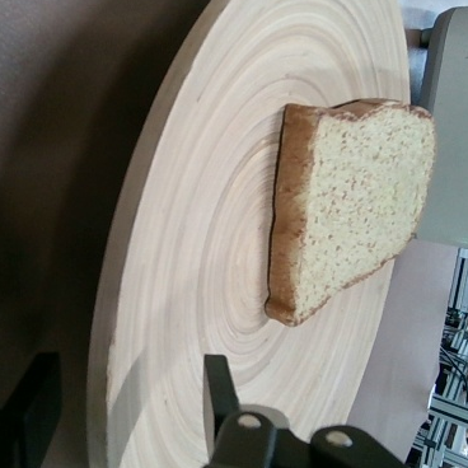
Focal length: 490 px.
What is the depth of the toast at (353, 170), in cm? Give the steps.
True size ≈ 10.6 cm
Opposite edges: (344, 287), (360, 99)
Apparent size = √((360 − 344)² + (287 − 99)²) = 189 px
Depth = focal length × true size / apparent size = 490 × 10.6 / 189 = 27.5 cm
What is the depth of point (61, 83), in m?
0.150
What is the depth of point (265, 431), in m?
0.112
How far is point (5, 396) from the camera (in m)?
0.154
